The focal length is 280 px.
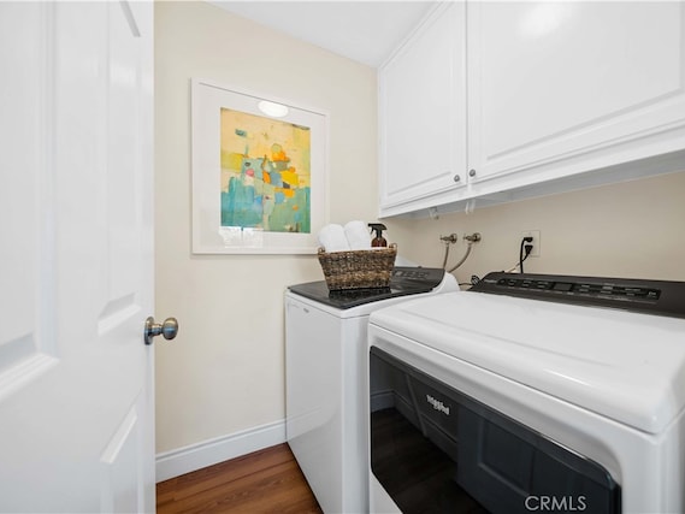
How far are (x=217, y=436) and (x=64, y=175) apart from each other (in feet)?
5.03

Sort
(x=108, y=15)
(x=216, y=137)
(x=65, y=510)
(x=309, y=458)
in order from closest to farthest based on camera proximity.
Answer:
(x=65, y=510) < (x=108, y=15) < (x=309, y=458) < (x=216, y=137)

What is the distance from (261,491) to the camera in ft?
4.21

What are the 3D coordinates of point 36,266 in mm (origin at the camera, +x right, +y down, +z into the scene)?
(-342, 11, 326)

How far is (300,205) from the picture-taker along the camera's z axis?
167 centimetres

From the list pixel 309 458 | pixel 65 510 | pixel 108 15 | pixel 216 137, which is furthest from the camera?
pixel 216 137

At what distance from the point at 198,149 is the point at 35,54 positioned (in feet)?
3.92

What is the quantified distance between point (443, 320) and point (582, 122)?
75 cm

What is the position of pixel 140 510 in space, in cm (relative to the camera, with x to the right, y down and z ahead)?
(-46, 58, 65)

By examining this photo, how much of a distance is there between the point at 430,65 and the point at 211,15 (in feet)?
3.79

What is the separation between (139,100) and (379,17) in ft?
4.57

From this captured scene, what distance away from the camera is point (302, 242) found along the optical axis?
5.50 feet

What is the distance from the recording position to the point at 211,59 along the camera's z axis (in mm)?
1474

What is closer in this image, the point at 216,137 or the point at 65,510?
the point at 65,510

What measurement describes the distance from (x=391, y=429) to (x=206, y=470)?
1.15 metres

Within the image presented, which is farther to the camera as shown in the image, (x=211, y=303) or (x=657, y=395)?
(x=211, y=303)

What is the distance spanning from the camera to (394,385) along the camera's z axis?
2.67ft

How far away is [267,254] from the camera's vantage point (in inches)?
62.9

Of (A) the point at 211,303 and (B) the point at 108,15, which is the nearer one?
(B) the point at 108,15

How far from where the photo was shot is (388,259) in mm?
1257

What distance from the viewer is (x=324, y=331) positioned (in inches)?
42.6

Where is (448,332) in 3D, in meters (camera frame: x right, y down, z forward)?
(0.25, 0.18, 0.65)

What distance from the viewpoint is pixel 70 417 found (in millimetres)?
371
